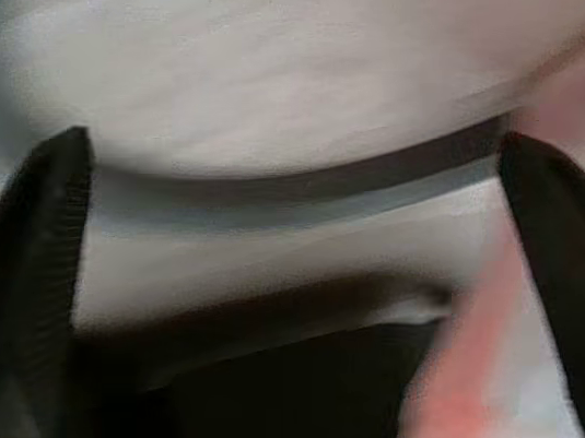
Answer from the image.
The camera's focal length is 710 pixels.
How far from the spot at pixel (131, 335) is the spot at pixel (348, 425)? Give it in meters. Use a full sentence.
The estimated distance from the spot at pixel (131, 335) to the spot at pixel (348, 425) is 0.162 metres.
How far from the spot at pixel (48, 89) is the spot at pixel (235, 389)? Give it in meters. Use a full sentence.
The estimated distance from the spot at pixel (48, 89) to the spot at pixel (235, 389) is 0.351 metres.
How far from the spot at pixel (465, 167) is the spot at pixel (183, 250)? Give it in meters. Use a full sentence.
The estimated distance from the spot at pixel (465, 167) to the spot at pixel (183, 250) is 0.145 metres.
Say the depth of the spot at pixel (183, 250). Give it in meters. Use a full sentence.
In camera coordinates, the spot at pixel (183, 250) has a depth of 0.361 metres.
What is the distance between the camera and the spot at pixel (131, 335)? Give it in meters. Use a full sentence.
Relative to the camera, the spot at pixel (131, 335) sits at a depth of 0.498 metres.
